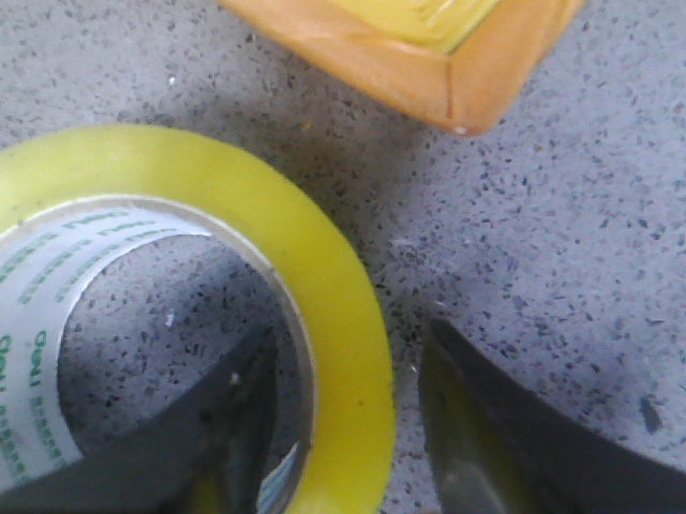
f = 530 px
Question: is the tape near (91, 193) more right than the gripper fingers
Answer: no

